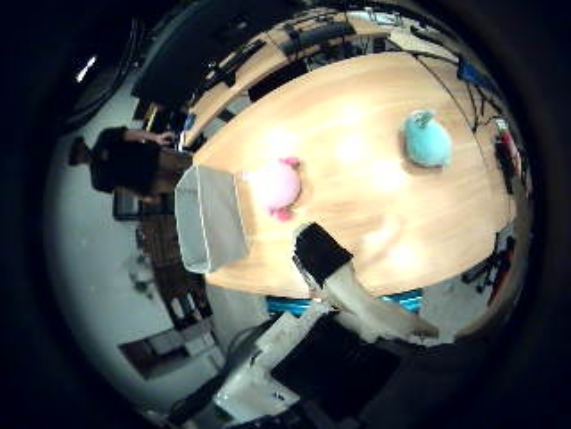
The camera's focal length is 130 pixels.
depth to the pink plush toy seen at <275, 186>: 30.7 centimetres.
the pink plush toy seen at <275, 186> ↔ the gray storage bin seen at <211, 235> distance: 23.2 centimetres.
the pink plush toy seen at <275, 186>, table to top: 9.5 centimetres.
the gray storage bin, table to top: 15.7 centimetres.
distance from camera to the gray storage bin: 35.3 centimetres.
